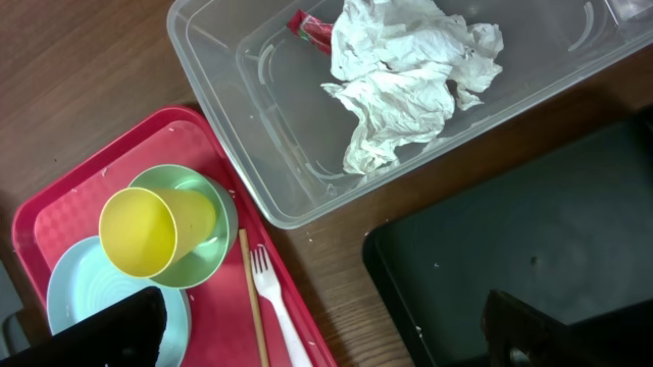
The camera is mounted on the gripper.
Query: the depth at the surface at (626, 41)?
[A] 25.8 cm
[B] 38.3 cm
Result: A
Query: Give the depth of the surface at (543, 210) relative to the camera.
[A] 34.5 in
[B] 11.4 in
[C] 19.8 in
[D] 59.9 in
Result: B
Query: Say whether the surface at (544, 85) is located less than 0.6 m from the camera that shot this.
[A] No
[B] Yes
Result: B
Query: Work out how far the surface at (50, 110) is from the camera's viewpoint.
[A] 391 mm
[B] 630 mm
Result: A
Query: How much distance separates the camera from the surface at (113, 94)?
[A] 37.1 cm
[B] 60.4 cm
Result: A
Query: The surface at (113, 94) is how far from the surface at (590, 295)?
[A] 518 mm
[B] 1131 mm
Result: A
